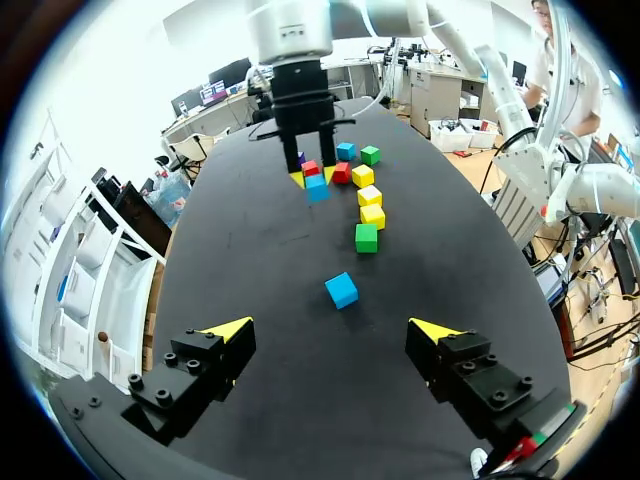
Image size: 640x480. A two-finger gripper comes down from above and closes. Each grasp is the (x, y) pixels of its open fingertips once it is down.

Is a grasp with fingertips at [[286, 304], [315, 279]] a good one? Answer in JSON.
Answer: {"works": false, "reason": "misses"}

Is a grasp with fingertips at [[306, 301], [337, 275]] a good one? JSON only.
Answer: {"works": false, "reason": "slips"}

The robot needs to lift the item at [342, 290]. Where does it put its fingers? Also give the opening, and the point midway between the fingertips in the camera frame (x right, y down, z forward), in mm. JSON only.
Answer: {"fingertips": [[325, 303], [360, 285]], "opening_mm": 52, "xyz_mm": [18, 64, 267]}

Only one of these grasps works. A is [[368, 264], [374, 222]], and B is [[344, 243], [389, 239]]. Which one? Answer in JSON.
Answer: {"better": "B", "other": "blocked"}

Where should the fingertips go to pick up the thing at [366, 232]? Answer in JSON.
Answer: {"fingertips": [[350, 242], [383, 241]]}

